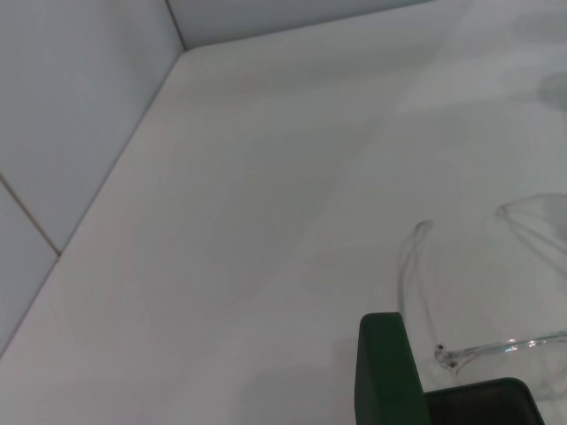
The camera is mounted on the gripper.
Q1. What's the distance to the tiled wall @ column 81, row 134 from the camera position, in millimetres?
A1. 511 millimetres

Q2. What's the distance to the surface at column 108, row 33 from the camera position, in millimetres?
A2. 570 millimetres

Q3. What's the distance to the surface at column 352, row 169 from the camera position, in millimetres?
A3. 457 millimetres

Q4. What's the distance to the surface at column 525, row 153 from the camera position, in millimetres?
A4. 416 millimetres

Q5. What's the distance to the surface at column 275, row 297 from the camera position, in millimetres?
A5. 373 millimetres

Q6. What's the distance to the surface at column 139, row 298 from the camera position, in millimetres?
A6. 407 millimetres

